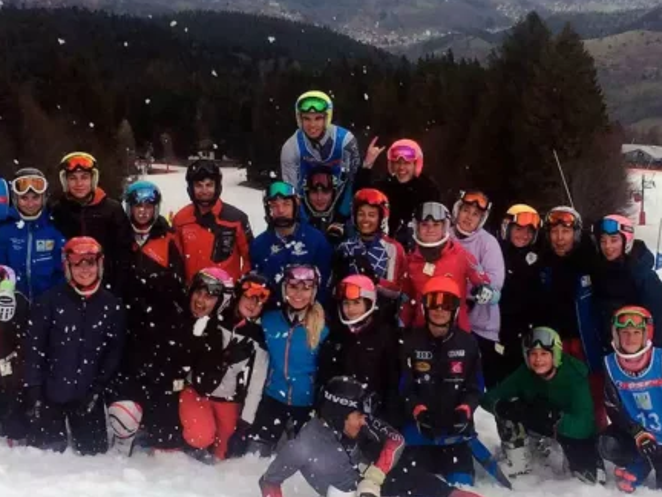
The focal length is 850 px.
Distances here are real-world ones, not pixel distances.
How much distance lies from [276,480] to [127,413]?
1513 millimetres

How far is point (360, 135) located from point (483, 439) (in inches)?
2069

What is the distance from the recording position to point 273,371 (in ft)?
20.7

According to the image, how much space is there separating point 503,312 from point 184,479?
284 cm

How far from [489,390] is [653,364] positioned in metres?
1.31

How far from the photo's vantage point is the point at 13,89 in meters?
57.6

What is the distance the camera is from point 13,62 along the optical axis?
7649 centimetres

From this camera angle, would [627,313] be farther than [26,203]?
No

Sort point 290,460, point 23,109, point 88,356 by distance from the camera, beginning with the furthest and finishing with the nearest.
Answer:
point 23,109, point 88,356, point 290,460

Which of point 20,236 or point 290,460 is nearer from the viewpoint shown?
point 290,460

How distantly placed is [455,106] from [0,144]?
26394 mm

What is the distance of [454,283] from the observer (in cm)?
624

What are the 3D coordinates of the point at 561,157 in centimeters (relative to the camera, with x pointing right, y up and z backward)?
(1021, 403, -3703)

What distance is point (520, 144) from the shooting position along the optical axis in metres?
37.7

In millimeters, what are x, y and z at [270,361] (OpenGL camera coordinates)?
(-446, -844, -6363)

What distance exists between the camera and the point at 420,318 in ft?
20.3

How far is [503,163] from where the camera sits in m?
39.3

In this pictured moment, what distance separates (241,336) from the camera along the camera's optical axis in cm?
636

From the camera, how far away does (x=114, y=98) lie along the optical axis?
7573 centimetres

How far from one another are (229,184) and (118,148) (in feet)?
31.3

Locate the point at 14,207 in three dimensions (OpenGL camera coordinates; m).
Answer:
(-2.61, 0.33, -7.17)

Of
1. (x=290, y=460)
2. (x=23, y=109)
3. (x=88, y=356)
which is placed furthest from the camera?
(x=23, y=109)
